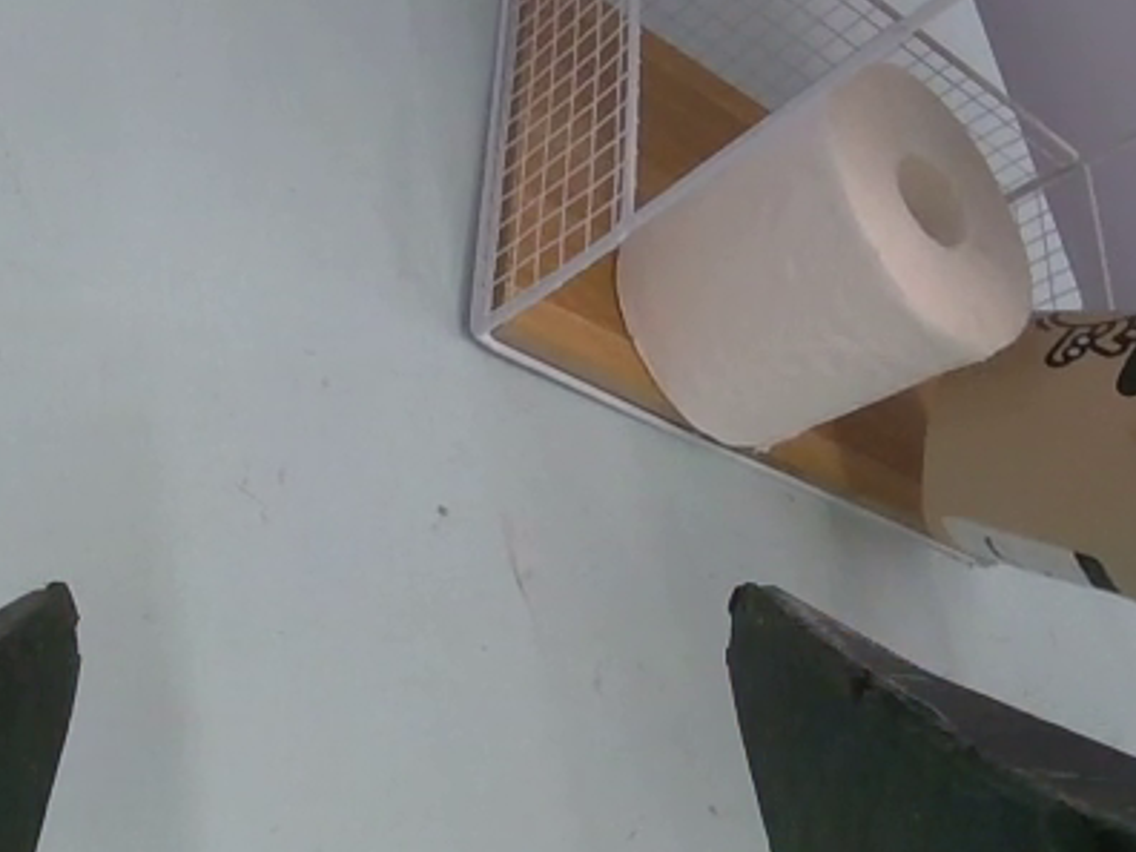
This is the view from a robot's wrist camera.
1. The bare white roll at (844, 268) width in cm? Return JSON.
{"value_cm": 9.8}
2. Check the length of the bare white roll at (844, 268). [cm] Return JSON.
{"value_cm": 14.1}
